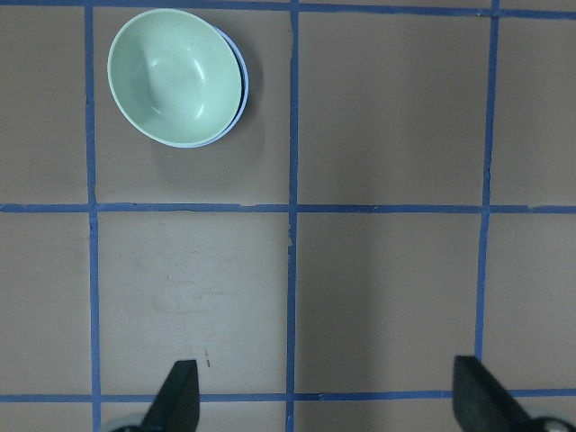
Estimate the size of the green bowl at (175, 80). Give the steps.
Physical span: about 13.3 cm
Opposite edges: (127, 118), (221, 36)
Span in pixels = sqrt((221 - 127)^2 + (118 - 36)^2) = 125 px
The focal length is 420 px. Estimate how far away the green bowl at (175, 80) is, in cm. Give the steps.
Distance from the camera = focal length * physical span / span in pixels = 420 * 13.3 / 125 = 44.7 cm
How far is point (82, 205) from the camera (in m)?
0.503
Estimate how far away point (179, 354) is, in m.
0.521
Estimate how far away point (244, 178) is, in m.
0.509
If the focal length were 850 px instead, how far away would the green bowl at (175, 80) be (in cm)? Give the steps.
Distance from the camera = focal length * physical span / span in pixels = 850 * 13.3 / 125 = 90.4 cm
